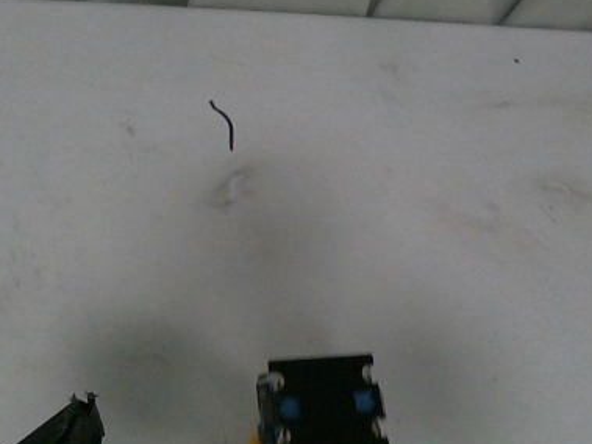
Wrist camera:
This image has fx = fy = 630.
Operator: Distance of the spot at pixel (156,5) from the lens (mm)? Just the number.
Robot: 368
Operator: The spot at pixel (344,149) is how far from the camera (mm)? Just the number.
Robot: 327
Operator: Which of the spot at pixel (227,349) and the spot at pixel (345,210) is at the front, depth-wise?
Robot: spot at pixel (227,349)
